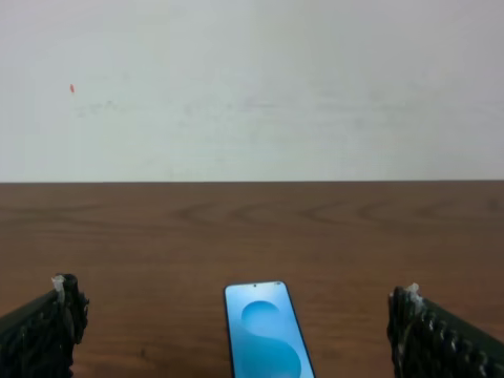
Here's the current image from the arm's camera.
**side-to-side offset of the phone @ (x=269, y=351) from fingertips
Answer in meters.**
0.029 meters right

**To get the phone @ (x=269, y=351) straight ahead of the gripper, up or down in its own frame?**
down

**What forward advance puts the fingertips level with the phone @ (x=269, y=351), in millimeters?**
156 millimeters

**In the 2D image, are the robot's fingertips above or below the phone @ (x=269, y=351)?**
above

